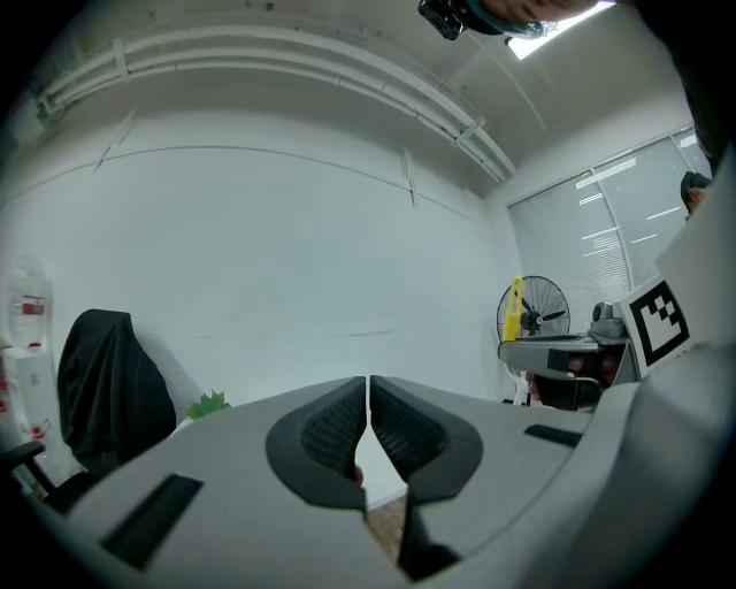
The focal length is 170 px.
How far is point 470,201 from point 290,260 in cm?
222.0

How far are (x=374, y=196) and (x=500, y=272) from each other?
6.079 ft

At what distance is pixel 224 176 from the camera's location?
718mm

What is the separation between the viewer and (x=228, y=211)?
0.72m

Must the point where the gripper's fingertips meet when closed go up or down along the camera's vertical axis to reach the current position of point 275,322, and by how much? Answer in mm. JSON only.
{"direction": "down", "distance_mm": 88}

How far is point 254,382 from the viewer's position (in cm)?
68.4

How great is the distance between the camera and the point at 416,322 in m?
1.16

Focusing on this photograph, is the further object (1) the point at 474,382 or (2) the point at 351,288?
(1) the point at 474,382

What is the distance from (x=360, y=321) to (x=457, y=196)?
1853 millimetres

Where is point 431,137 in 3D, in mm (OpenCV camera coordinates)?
(851, -2078, 1769)

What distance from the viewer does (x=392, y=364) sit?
1029 mm

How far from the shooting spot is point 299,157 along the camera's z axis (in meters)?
0.94

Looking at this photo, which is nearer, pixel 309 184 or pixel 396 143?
pixel 309 184

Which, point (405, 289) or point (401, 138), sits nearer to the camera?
point (405, 289)

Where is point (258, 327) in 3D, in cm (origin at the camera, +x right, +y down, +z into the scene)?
(-51.8, 16.0, 73.6)

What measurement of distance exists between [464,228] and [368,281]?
52.87 inches

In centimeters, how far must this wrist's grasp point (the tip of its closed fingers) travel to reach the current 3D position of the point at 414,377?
115.1

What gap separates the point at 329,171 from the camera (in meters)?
1.03

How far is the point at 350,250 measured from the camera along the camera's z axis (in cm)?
101.5

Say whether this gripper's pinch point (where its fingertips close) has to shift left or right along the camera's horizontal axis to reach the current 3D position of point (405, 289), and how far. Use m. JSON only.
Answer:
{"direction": "right", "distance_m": 0.246}

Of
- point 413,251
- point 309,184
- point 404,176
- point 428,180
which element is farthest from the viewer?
point 428,180

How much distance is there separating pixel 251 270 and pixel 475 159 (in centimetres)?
237.8

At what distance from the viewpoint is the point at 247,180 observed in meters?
0.78

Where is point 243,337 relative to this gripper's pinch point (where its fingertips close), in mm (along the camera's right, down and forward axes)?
(-589, 153, 589)

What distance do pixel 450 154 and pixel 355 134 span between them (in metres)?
1.54

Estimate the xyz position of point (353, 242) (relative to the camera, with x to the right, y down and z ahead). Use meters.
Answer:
(-0.086, -0.315, 1.034)

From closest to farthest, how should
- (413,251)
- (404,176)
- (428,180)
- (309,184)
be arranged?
(309,184), (413,251), (404,176), (428,180)
